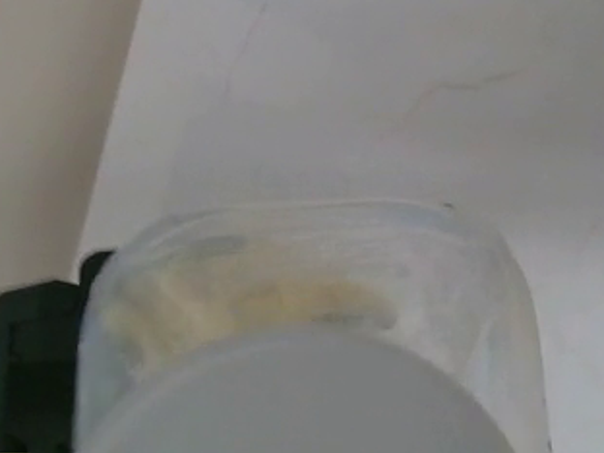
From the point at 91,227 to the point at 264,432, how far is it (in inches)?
28.84

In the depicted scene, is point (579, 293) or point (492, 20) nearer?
point (579, 293)

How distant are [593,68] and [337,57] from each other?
20.9cm

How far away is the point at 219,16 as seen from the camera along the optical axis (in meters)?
0.687

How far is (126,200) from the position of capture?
0.739 m

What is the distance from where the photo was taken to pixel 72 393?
19.5cm

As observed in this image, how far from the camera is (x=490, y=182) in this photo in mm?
446

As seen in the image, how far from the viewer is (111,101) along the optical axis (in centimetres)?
85.5

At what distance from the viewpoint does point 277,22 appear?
2.048ft

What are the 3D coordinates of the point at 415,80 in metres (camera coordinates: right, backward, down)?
(0.076, -0.504, -0.098)

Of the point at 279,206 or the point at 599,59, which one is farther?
the point at 279,206

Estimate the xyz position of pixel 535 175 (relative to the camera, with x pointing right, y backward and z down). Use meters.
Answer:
(0.134, -0.424, -0.030)

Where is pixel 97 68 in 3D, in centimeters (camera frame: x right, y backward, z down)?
(-21.4, -84.0, -16.8)

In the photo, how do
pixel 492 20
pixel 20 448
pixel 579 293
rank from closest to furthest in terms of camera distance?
1. pixel 20 448
2. pixel 579 293
3. pixel 492 20

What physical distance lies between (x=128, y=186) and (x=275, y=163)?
0.675 ft

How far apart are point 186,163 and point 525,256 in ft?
1.151

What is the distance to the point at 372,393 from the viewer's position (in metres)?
0.068

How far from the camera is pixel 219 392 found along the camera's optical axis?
0.070 m

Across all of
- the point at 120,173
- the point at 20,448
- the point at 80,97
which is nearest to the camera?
the point at 20,448

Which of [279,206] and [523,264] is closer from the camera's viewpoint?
[523,264]

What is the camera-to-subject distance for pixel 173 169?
0.692m

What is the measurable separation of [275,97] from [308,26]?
61 mm

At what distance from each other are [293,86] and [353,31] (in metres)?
0.066
